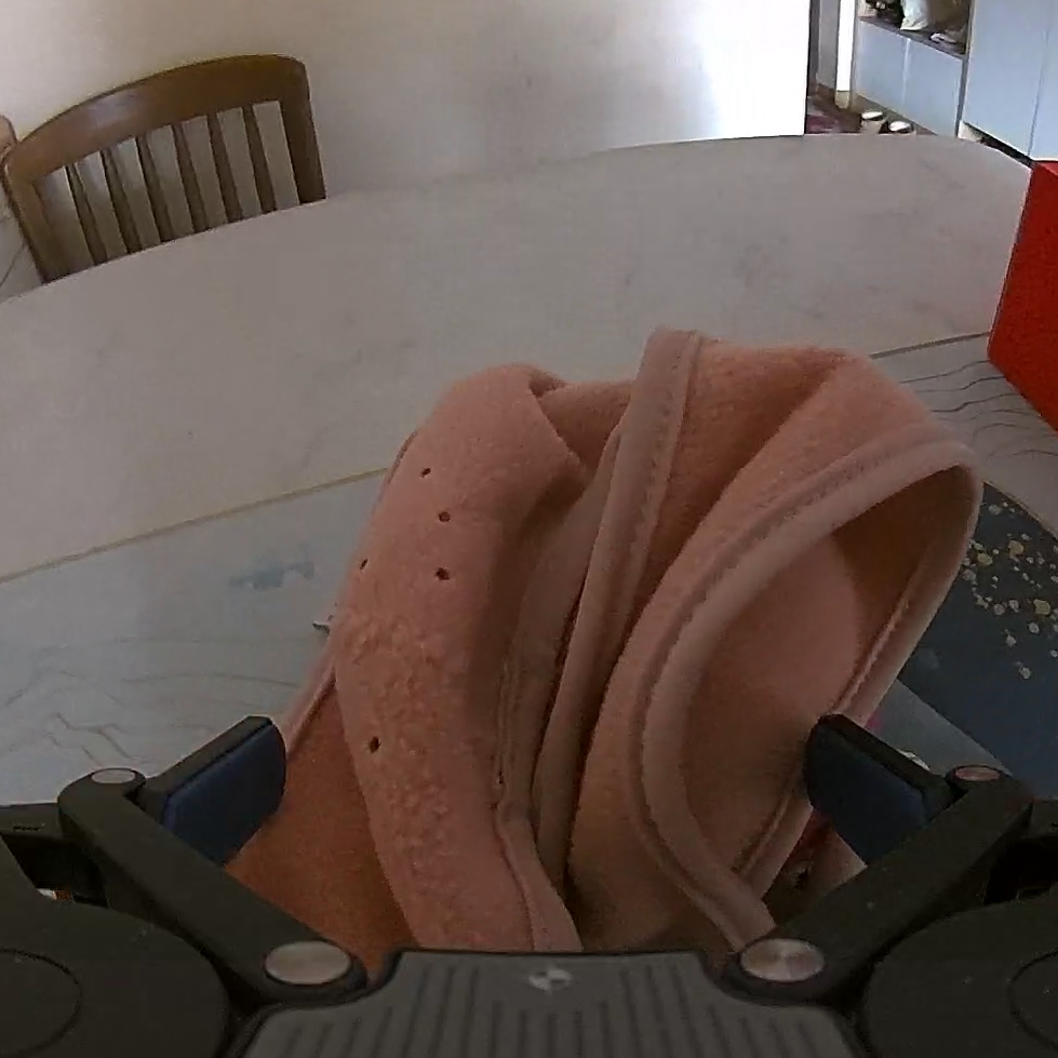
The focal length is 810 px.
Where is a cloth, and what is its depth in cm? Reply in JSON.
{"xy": [605, 608], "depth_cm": 12.4}
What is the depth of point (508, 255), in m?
0.456
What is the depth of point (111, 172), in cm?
94.8
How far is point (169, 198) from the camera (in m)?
1.016
